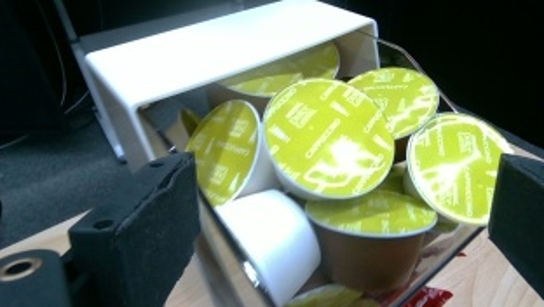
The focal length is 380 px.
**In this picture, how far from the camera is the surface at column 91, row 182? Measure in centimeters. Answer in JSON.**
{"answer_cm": 146.5}

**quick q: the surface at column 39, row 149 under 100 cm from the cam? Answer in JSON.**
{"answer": false}

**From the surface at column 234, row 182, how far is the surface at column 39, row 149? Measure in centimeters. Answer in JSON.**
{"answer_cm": 176.3}

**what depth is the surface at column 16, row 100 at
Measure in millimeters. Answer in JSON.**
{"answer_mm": 1450}

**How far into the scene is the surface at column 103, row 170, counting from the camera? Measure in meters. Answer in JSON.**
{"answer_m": 1.516}

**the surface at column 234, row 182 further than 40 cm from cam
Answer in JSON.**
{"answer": false}

